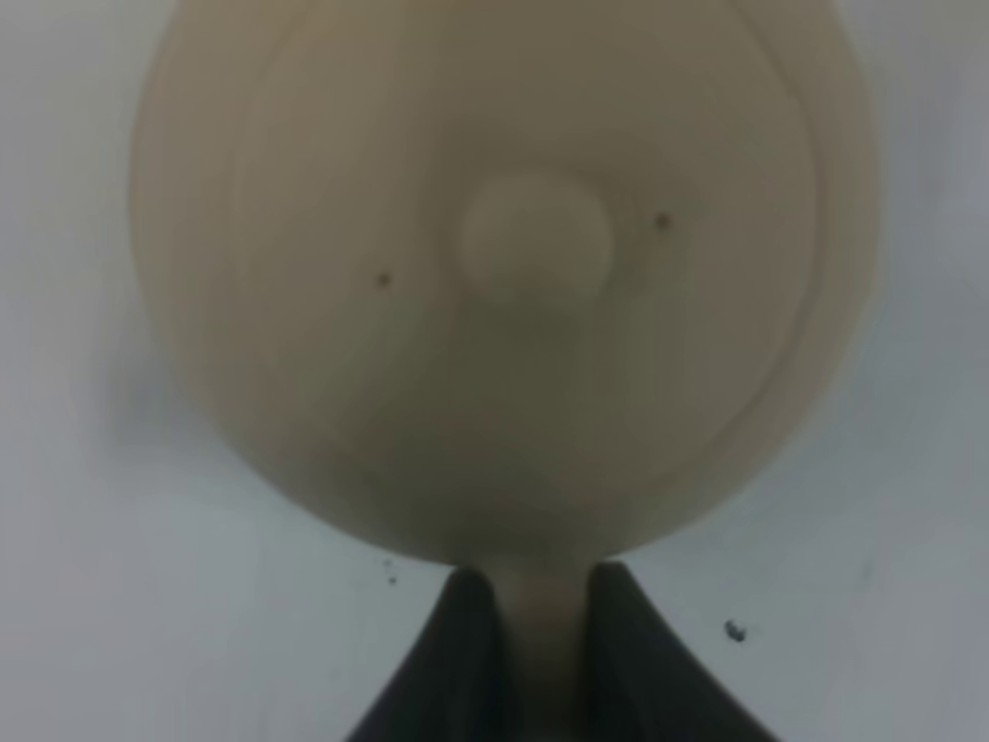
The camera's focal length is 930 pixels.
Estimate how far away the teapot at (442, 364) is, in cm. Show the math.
Physical size: about 11.0 cm
Edge pixels: (175, 364), (838, 364)
Size in the image = 838 - 175 = 663 px
Depth = focal length * physical size / size in the image = 930 * 11.0 / 663 = 15.4 cm
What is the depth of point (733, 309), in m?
0.152
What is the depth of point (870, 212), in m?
0.155
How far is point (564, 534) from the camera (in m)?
0.157
